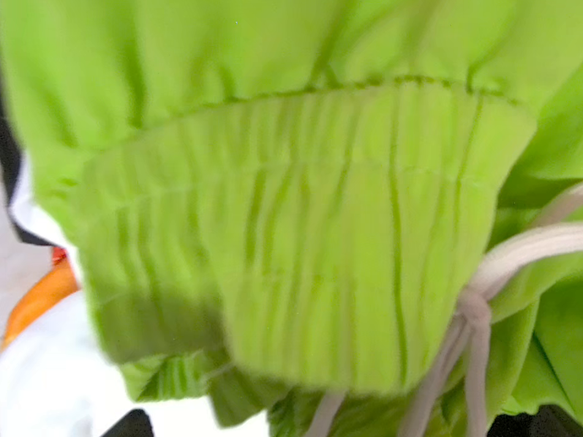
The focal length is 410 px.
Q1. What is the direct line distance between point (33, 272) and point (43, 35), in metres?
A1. About 0.214 metres.

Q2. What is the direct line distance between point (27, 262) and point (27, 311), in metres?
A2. About 0.060 metres.

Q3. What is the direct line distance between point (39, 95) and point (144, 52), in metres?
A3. About 0.026 metres.

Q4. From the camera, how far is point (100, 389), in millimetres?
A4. About 182 millimetres.

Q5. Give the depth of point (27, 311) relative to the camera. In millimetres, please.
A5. About 217 millimetres.

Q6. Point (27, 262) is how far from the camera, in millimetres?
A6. About 266 millimetres.

